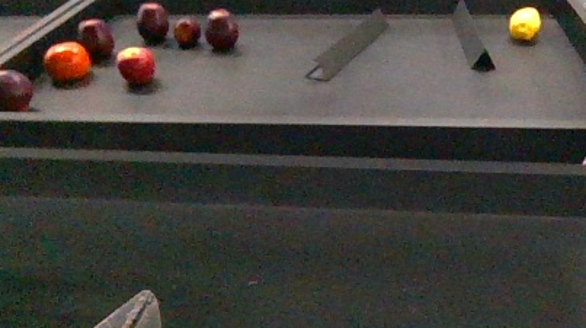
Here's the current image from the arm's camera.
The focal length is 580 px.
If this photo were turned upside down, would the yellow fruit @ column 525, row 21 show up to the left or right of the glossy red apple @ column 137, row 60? left
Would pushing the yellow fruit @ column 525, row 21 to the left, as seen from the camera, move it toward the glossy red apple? yes
